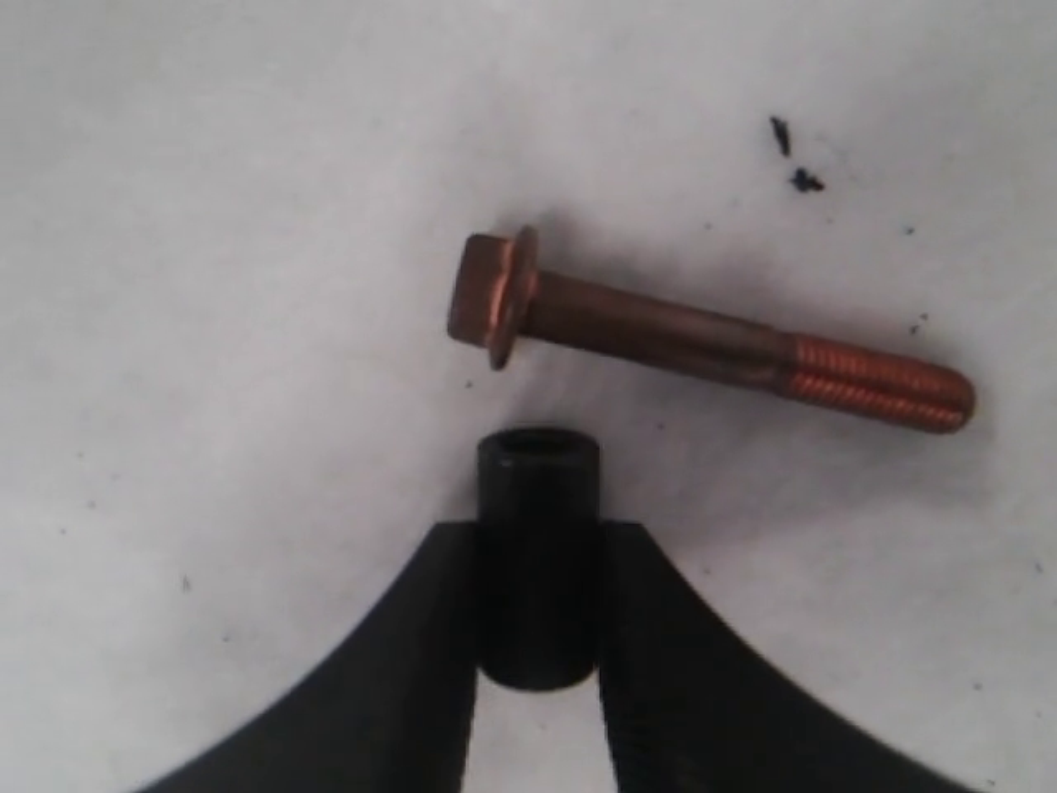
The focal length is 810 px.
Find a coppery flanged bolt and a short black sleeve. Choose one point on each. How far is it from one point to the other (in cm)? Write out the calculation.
Coppery flanged bolt: pixel (694, 339), depth ~ 11.1 cm
Short black sleeve: pixel (532, 479), depth ~ 10.5 cm
Difference in the image plane ~ 2.9 cm
Depth difference = 11.1 - 10.5 = 0.6 cm
Total distance = sqrt(difference in the image plane**2 + depth difference**2) = sqrt(2.9**2 + 0.6**2) = 3.0 cm
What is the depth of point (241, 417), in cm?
12.8
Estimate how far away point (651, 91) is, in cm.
11.8
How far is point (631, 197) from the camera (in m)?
0.121
